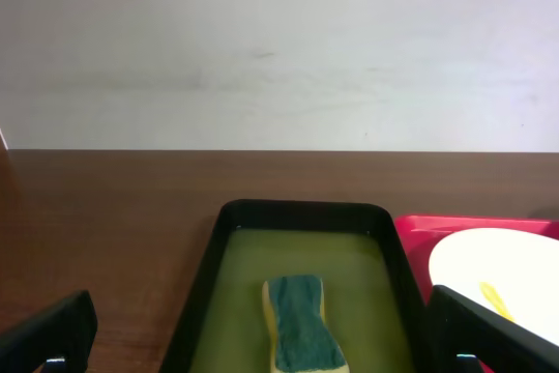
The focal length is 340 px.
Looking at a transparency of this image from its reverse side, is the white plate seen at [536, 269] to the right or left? left
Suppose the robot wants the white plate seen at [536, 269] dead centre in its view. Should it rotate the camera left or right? right
